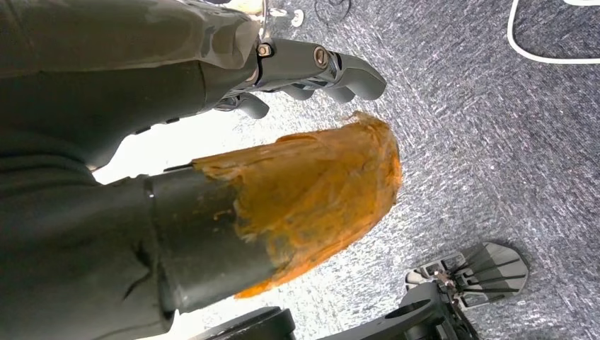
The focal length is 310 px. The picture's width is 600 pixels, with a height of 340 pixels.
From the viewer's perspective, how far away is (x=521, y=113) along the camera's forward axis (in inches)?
21.61

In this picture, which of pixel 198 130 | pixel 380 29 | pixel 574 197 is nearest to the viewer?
pixel 574 197

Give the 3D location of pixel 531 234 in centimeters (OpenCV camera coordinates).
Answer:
(41.0, 12.0, 53.8)

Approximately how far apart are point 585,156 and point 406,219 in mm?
335

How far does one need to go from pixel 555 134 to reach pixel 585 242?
0.182m

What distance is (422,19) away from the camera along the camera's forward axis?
2.210ft

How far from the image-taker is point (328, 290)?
850mm

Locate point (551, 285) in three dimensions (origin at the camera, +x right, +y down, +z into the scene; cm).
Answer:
(43.1, 20.3, 51.8)

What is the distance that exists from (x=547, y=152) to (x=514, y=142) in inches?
2.09

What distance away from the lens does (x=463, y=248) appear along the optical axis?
2.016 ft

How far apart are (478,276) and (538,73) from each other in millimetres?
384

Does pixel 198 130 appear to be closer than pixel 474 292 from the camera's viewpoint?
No

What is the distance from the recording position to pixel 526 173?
1.785 feet

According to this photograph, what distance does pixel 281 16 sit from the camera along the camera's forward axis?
0.974 metres

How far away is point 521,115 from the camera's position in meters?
0.549

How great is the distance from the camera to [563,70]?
19.97 inches

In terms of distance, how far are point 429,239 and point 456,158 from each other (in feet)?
0.609

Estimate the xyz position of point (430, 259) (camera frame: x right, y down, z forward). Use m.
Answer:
(0.284, 0.201, 0.663)

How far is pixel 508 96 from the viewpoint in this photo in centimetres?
56.3

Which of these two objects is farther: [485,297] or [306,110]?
[306,110]

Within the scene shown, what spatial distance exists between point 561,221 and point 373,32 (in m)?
0.557

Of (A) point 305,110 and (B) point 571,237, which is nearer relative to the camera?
(B) point 571,237

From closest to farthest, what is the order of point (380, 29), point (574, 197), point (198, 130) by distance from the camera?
1. point (574, 197)
2. point (380, 29)
3. point (198, 130)
